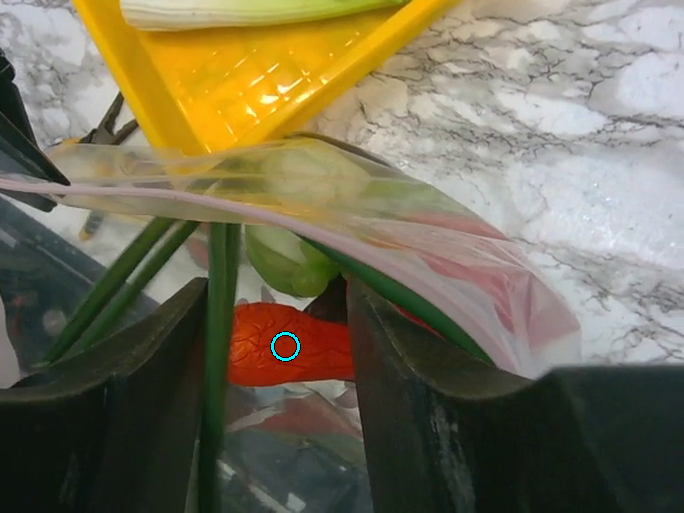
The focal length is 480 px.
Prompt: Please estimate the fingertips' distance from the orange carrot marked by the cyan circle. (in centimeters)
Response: 9.3

